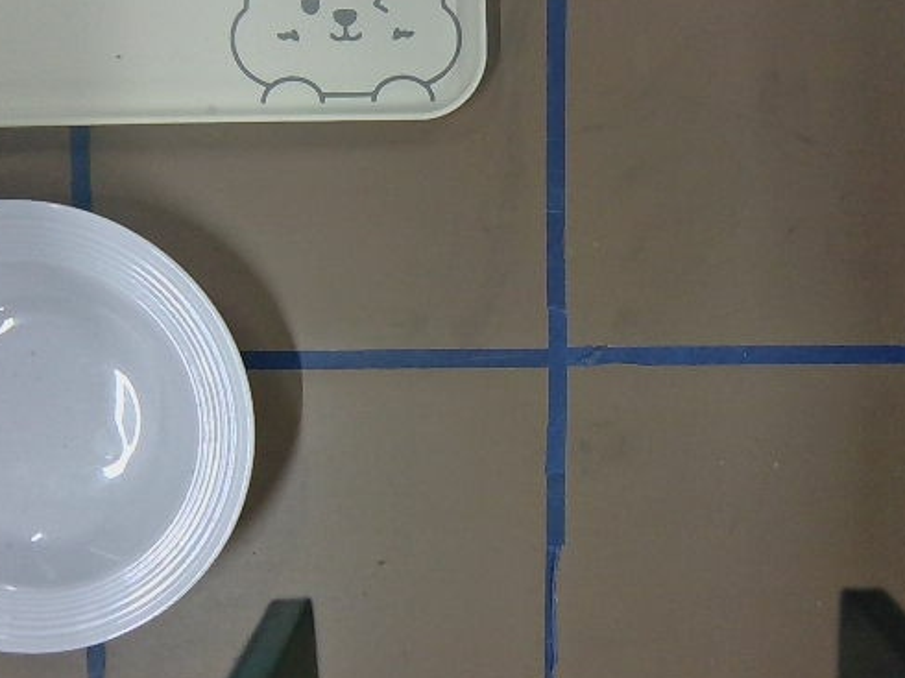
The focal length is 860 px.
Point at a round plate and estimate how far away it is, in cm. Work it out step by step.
Pixel: (41, 423)
Endpoints: (84, 211), (84, 647)
Apparent size = 647 − 211 = 436 px
Physical size ≈ 22.2 cm
Depth = focal length × physical size / apparent size = 860 × 22.2 / 436 = 43.8 cm
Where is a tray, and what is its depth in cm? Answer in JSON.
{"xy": [96, 8], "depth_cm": 43.4}
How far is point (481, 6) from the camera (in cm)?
44.1
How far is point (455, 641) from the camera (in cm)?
47.5
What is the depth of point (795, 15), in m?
0.449
